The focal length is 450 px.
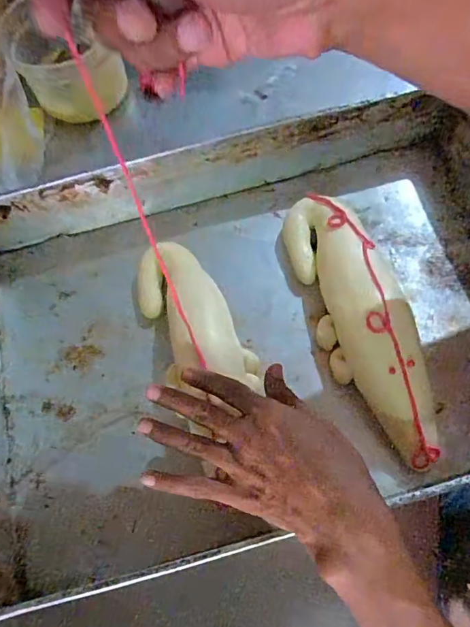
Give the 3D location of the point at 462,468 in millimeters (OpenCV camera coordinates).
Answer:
(193, 130, 353)

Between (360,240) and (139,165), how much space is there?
0.220 metres

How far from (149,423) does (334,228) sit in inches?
9.71

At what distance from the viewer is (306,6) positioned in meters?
0.225

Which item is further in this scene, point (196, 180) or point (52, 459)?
point (196, 180)

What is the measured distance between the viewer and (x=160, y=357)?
422 mm

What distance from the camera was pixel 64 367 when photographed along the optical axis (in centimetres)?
43.7

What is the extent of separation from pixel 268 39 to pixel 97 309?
29.2 centimetres

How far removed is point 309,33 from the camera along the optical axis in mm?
240

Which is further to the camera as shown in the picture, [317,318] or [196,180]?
[196,180]

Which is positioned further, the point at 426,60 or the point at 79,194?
the point at 79,194

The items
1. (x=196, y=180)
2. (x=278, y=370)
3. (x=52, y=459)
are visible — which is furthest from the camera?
(x=196, y=180)

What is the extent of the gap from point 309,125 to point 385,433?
302 mm

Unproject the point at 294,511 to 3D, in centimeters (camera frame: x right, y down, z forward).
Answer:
(3.6, 12.2, 25.9)

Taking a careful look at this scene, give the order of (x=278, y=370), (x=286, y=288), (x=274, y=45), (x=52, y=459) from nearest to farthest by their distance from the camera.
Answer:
(x=274, y=45), (x=278, y=370), (x=52, y=459), (x=286, y=288)

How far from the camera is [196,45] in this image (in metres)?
0.229

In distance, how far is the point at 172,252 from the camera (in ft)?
1.516

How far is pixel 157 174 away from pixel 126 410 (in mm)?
231

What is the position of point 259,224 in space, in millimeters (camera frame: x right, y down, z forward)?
(26, -86, 490)

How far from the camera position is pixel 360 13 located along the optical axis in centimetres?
23.7

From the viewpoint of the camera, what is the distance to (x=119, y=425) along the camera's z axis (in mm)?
402

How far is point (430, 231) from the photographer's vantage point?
472 millimetres

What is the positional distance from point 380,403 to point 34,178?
16.78 inches
